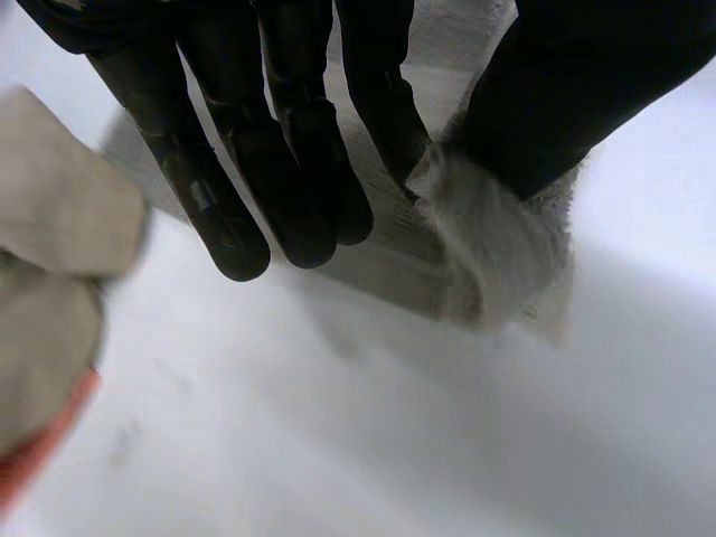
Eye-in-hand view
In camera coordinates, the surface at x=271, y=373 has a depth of 0.199 m.
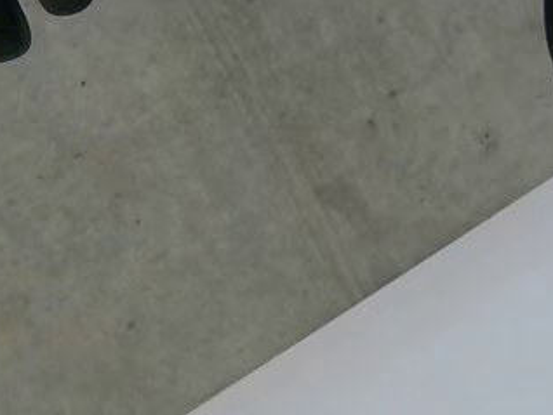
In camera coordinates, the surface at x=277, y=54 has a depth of 0.679 m.
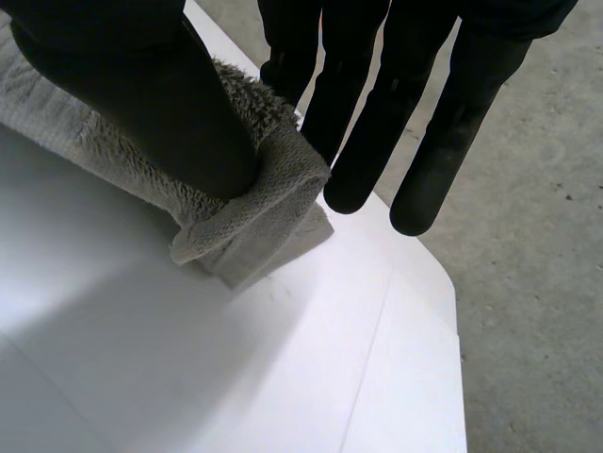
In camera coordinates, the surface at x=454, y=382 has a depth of 0.387 m.
